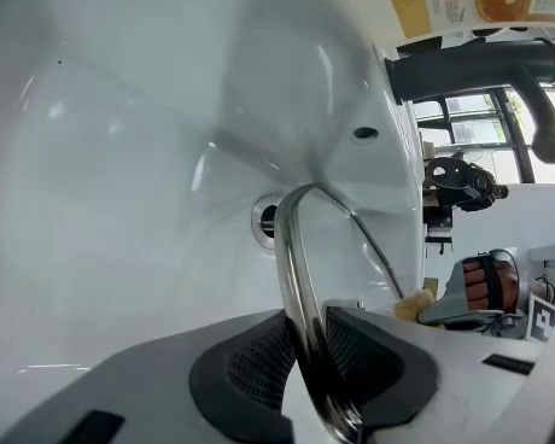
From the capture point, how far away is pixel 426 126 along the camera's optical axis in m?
1.029

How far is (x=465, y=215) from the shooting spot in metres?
2.202

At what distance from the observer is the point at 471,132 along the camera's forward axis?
231.3 cm

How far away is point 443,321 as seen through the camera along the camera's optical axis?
0.509 ft

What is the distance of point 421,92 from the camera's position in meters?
0.106

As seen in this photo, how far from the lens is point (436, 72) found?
9.0cm

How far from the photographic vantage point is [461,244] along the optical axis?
2188mm

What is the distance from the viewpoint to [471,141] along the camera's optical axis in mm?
2316

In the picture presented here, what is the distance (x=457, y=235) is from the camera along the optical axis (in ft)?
7.393

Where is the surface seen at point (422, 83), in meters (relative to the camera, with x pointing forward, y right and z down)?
(0.102, 0.118, -0.120)
